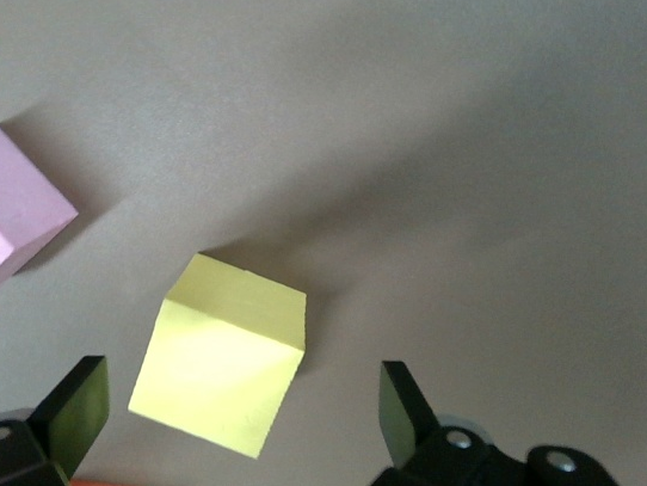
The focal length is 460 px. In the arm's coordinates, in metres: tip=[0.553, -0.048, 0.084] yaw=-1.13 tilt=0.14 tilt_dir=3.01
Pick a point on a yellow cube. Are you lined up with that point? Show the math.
Yellow cube: pixel (222, 352)
Where the gripper would land: (255, 339)
Offset right in the image ≈ -0.014 m
Offset up in the image ≈ -0.007 m
Image right, in the arm's axes = (cos(yaw), sin(yaw)) = (cos(-1.13), sin(-1.13)) = (0.427, -0.904)
Image up, in the arm's axes = (-sin(yaw), cos(yaw)) = (0.904, 0.427)
Move = offset right × image right + offset up × image up = -0.014 × (0.427, -0.904) + (-0.007) × (0.904, 0.427) = (-0.012, 0.010) m
New position = tip + move = (0.553, -0.048) + (-0.012, 0.010) = (0.541, -0.038) m
Distance to move = √((-0.012)² + 0.010²) = 0.016 m
Lined up (within 0.02 m)? 0.016 < 0.02, so yes
